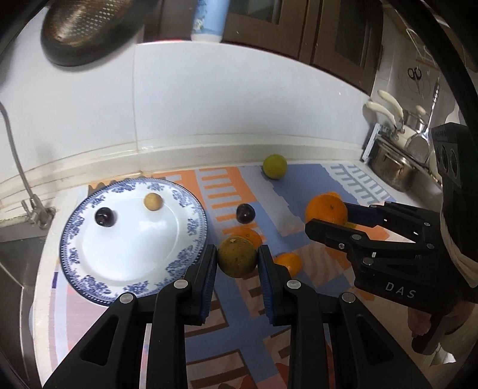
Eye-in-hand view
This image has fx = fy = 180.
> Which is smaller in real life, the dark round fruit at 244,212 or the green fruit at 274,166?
The dark round fruit
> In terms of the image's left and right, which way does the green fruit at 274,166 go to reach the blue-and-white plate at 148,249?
Left
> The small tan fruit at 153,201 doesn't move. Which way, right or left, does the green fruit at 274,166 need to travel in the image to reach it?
Left
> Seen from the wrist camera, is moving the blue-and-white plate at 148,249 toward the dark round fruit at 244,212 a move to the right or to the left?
Right
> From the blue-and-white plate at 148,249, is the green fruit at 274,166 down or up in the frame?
Up
